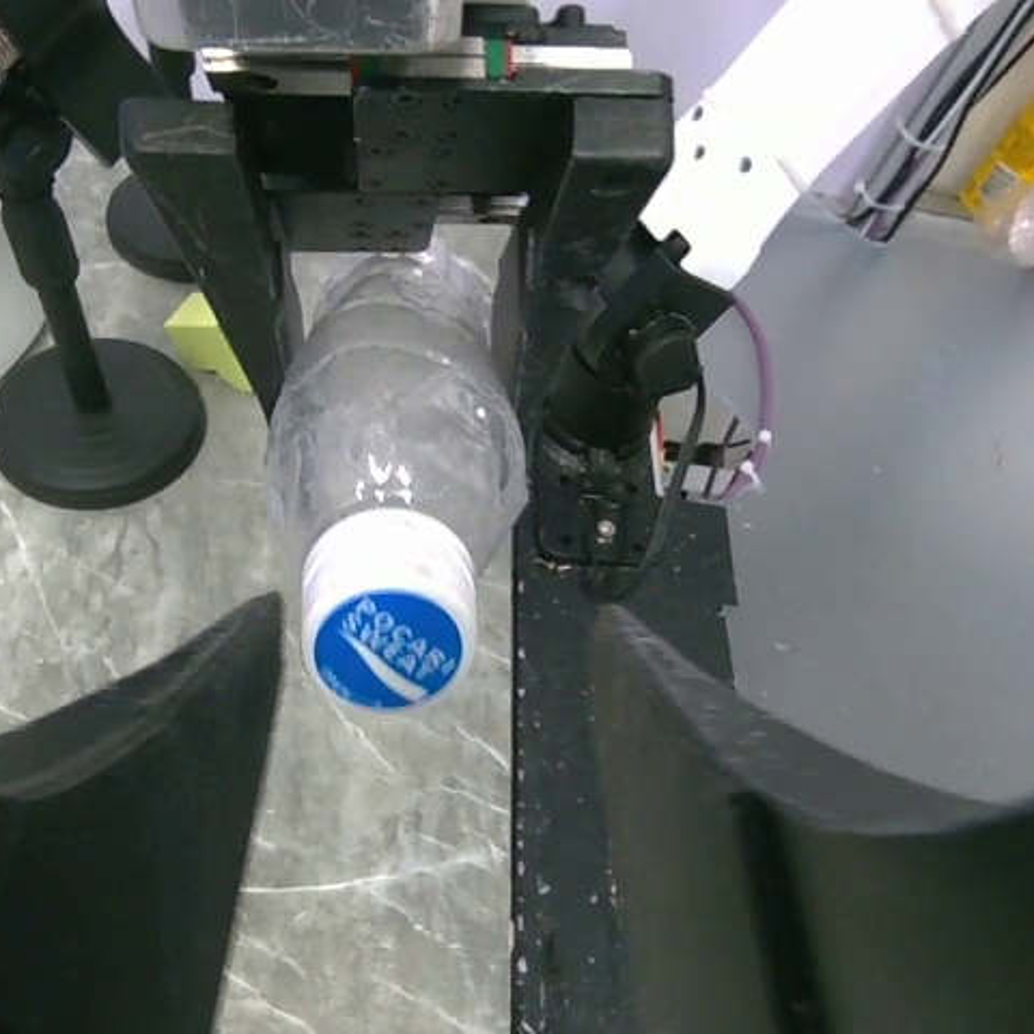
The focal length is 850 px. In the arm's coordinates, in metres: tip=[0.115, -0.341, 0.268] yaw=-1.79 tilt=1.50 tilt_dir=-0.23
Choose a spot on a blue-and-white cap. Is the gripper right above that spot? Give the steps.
Blue-and-white cap: at (388, 640)
Going straight down, the gripper lands at: (437, 622)
Error right in the image ≈ -0.008 m
Error up in the image ≈ -0.009 m
Image right, in the arm's axes = (cos(yaw), sin(yaw)) = (cos(-1.79), sin(-1.79)) = (-0.217, -0.976)
Image up, in the arm's axes = (-sin(yaw), cos(yaw)) = (0.976, -0.217)
Move = error right × image right + error up × image up = -0.008 × (-0.217, -0.976) + (-0.009) × (0.976, -0.217) = (-0.007, 0.010) m
New position = tip + move = (0.115, -0.341) + (-0.007, 0.010) = (0.108, -0.331) m
Length of the move = √((-0.007)² + 0.010²) = 0.012 m
Lined up (within 0.02 m)? 0.012 < 0.02, so yes
